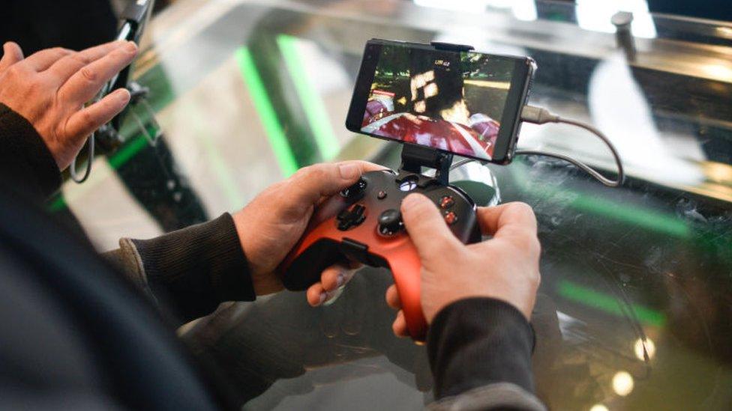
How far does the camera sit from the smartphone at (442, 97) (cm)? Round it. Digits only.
86
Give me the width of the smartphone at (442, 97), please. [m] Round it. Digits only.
0.09
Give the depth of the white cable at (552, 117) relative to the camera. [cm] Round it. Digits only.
84
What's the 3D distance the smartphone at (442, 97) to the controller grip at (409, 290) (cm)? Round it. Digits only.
19
